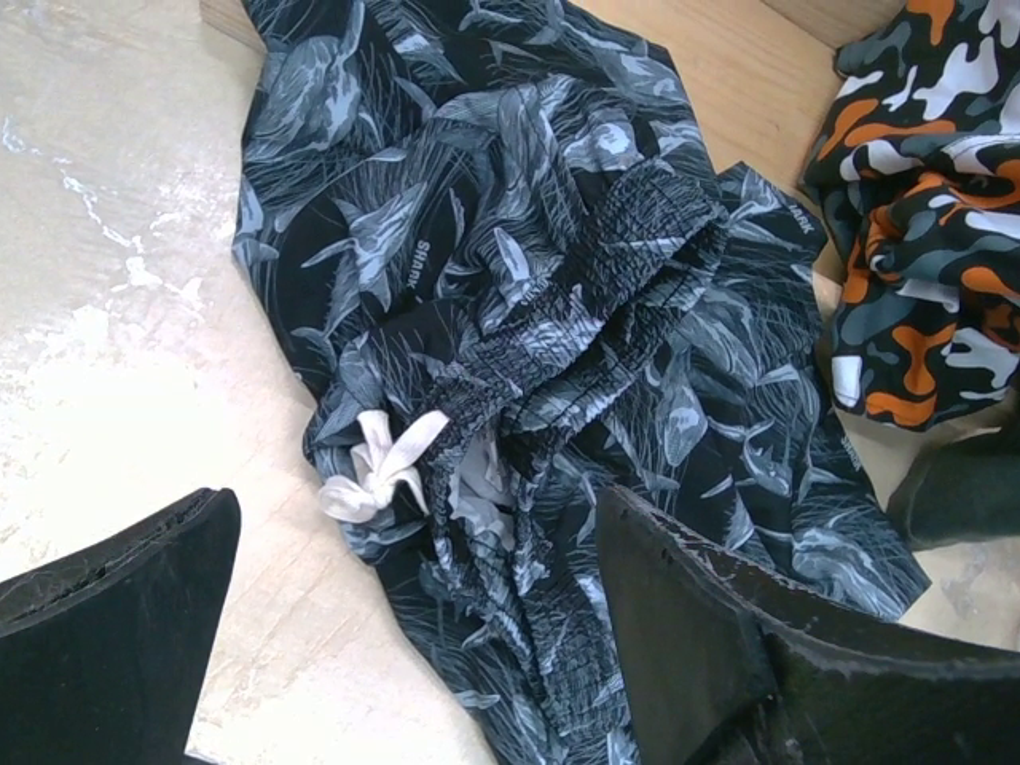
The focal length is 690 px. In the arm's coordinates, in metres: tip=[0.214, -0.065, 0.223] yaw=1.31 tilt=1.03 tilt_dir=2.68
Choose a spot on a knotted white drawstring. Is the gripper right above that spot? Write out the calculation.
Knotted white drawstring: at (353, 501)
Spot straight below the gripper: (300, 503)
Offset right in the picture ≈ 0.017 m
Offset up in the picture ≈ 0.001 m
Picture right, in the arm's axes = (cos(yaw), sin(yaw)) = (cos(1.31), sin(1.31)) = (0.258, 0.966)
Picture up, in the arm's axes = (-sin(yaw), cos(yaw)) = (-0.966, 0.258)
Move = offset right * picture right + offset up * picture up = 0.017 * (0.258, 0.966) + 0.001 * (-0.966, 0.258) = (0.003, 0.017) m
New position = tip + move = (0.214, -0.065) + (0.003, 0.017) = (0.217, -0.048) m
Length of the move = sqrt(0.003^2 + 0.017^2) = 0.017 m
Lined up (within 0.02 m)? 0.017 < 0.02, so yes
